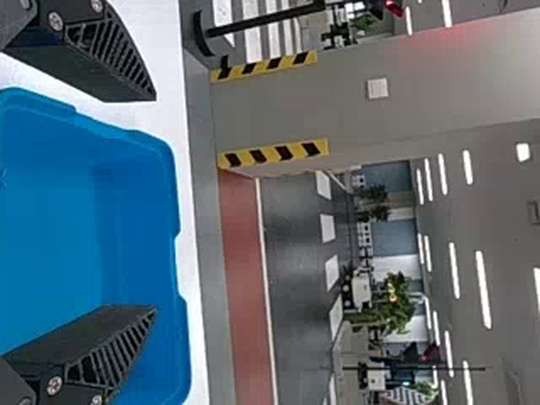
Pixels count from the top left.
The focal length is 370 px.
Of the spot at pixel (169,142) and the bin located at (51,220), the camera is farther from the spot at pixel (169,142).
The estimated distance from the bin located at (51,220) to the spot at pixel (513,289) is 5.57 meters.
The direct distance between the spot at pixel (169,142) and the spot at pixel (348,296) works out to 9.10 meters.
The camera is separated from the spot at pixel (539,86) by 2.07 meters.
